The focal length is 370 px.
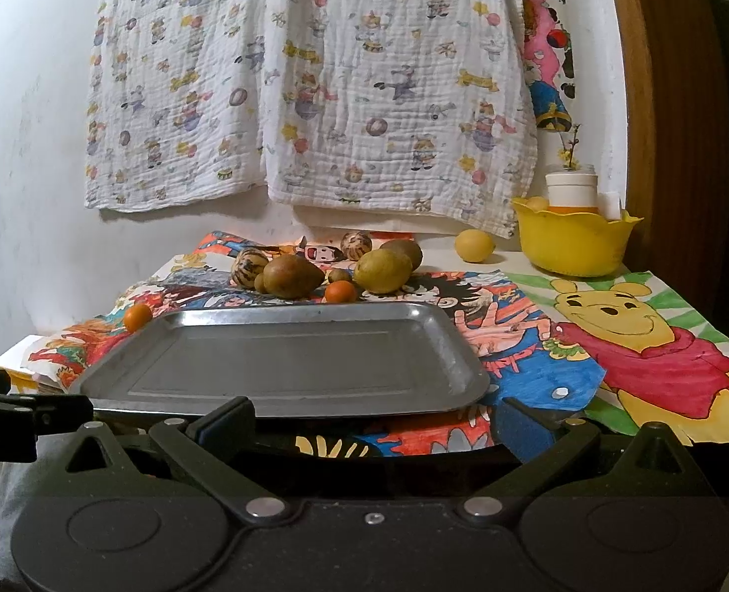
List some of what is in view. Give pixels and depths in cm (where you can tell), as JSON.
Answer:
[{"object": "printed white muslin cloth", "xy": [311, 92], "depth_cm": 56.5}, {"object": "yellow-green pear", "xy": [381, 271], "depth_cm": 42.3}, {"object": "small orange citrus", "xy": [341, 291], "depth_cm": 40.4}, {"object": "desk", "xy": [507, 263]}, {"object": "brown-green pear-shaped fruit", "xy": [289, 276], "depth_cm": 42.3}, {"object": "brown kiwi-like fruit", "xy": [407, 250]}]

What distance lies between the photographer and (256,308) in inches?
15.22

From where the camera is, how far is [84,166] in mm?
702

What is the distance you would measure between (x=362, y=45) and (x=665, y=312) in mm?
620

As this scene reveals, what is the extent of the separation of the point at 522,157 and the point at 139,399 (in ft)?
2.041

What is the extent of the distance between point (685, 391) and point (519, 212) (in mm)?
365

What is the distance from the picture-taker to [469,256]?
1.875 ft

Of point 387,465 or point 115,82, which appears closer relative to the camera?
point 387,465

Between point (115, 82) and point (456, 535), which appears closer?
point (456, 535)

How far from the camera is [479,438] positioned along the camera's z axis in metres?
0.185

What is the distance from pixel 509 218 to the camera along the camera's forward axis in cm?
60.2

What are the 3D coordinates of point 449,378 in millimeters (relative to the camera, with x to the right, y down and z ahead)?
(59, 58, 251)

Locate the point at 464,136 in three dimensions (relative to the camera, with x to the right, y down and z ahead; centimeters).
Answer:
(16.5, -26.8, 56.6)

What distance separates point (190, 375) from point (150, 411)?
0.257 feet

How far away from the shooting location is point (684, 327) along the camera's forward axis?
12.02 inches

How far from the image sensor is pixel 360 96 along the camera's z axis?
573mm

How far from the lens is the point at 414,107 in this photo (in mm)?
569

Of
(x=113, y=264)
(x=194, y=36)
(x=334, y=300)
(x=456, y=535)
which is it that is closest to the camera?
(x=456, y=535)
